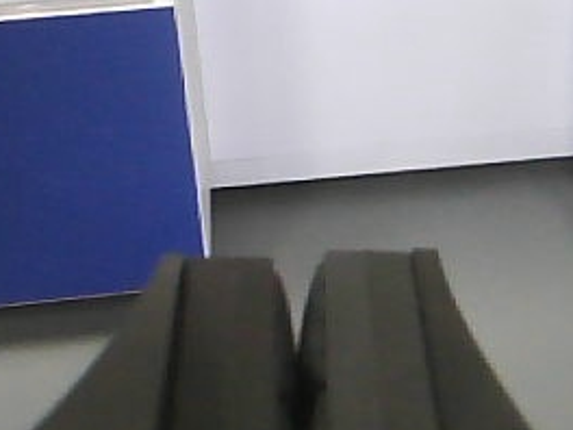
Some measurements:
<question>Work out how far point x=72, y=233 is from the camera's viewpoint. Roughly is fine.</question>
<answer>It's 1.45 m away.</answer>
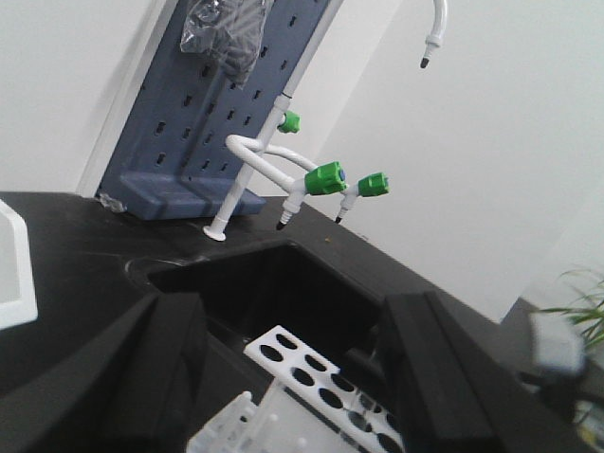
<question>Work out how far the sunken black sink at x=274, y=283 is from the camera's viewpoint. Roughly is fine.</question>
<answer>It's 1.03 m away.</answer>
